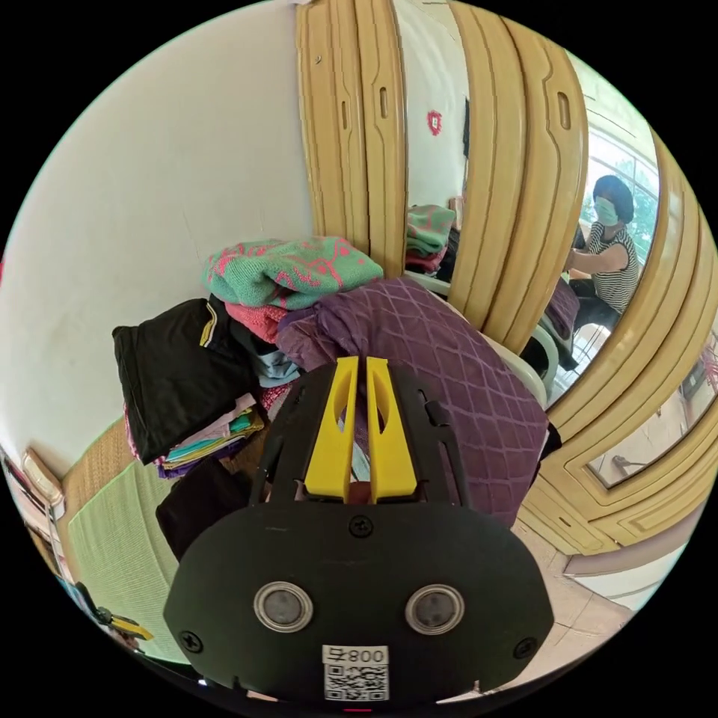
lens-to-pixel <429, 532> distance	4.2 cm
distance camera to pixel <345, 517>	4.6 cm
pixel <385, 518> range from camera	4.6 cm
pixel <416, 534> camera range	4.2 cm
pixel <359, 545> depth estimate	4.0 cm
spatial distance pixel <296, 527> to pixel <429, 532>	3.4 cm
